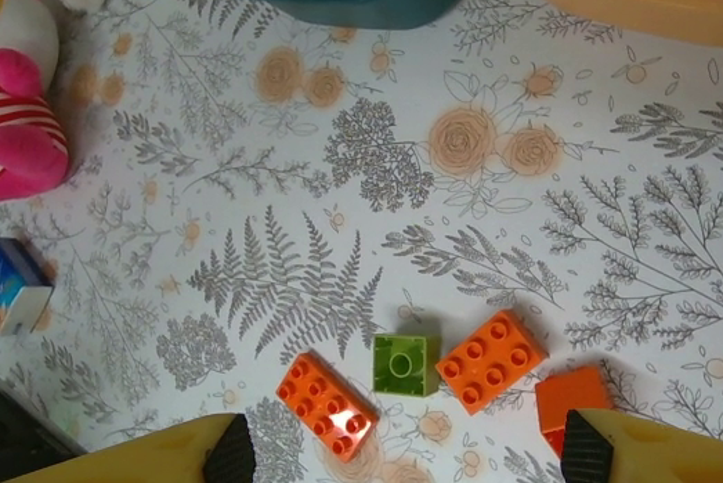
After a pan to centre the orange lego at pixel (494, 360) that goes twice as far as needed, on which side of centre does the orange lego at pixel (494, 360) end up, right or left?
A. left
B. right
Answer: A.
If the orange lego at pixel (494, 360) were pushed to the left in the image, would it end up nearer the photo's centre?
A. no
B. yes
Answer: B.
